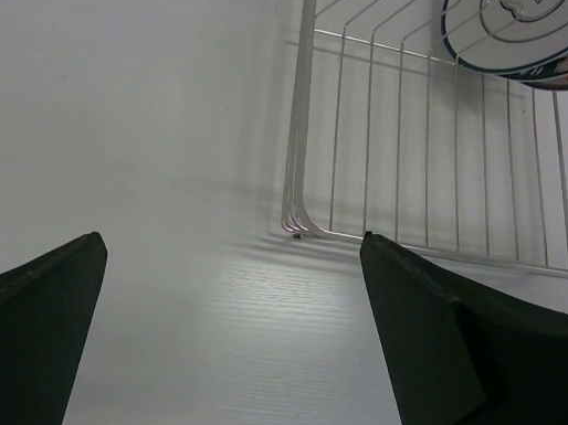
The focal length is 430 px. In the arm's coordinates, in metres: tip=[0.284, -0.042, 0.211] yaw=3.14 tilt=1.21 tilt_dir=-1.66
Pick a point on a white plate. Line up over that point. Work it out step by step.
White plate: at (523, 2)
Spot straight below the gripper: (185, 296)
Gap right in the picture ≈ 0.309 m
Gap up in the picture ≈ 0.271 m
Picture right, in the arm's axes = (cos(yaw), sin(yaw)) = (cos(3.14), sin(3.14)) = (-1.000, 0.002)
Picture up, in the arm's axes = (-sin(yaw), cos(yaw)) = (-0.002, -1.000)
Move = gap right × picture right + gap up × picture up = 0.309 × (-1.000, 0.002) + 0.271 × (-0.002, -1.000) = (-0.310, -0.270) m
New position = tip + move = (0.284, -0.042) + (-0.310, -0.270) = (-0.026, -0.312) m
Distance to move = √((-0.310)² + (-0.270)²) = 0.411 m
Lined up before the move (within 0.02 m)? 0.411 ≥ 0.02, so no
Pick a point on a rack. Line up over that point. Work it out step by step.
Rack: at (463, 165)
Spot straight below the gripper: (185, 296)
Gap right in the picture ≈ 0.263 m
Gap up in the picture ≈ 0.125 m
Picture right, in the arm's axes = (cos(yaw), sin(yaw)) = (cos(3.14), sin(3.14)) = (-1.000, 0.002)
Picture up, in the arm's axes = (-sin(yaw), cos(yaw)) = (-0.002, -1.000)
Move = gap right × picture right + gap up × picture up = 0.263 × (-1.000, 0.002) + 0.125 × (-0.002, -1.000) = (-0.263, -0.124) m
New position = tip + move = (0.284, -0.042) + (-0.263, -0.124) = (0.021, -0.166) m
Distance to move = √((-0.263)² + (-0.124)²) = 0.291 m
Lined up before the move (within 0.02 m)? 0.291 ≥ 0.02, so no
